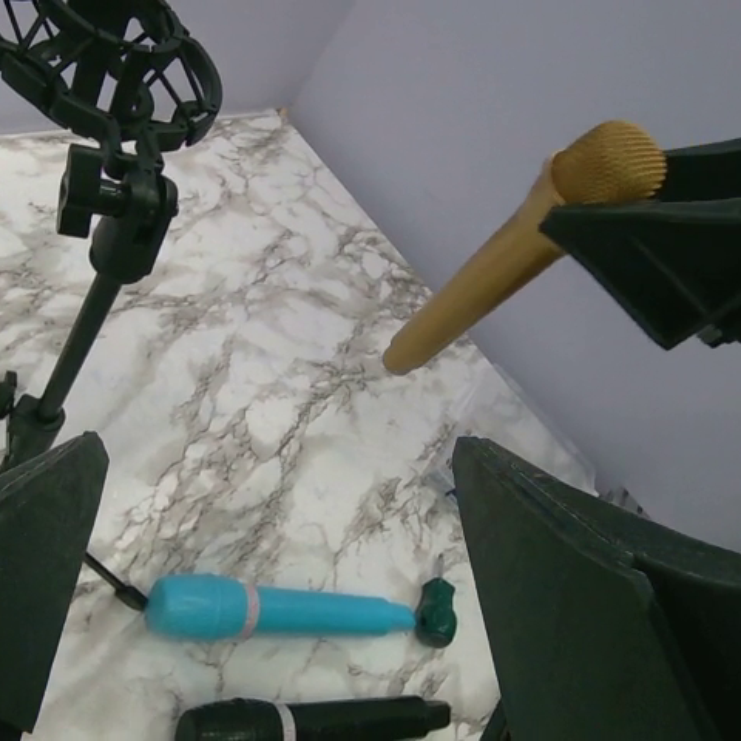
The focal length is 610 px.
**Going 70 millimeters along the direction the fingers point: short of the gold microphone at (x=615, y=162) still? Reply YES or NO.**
YES

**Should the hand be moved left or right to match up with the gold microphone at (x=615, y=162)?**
right

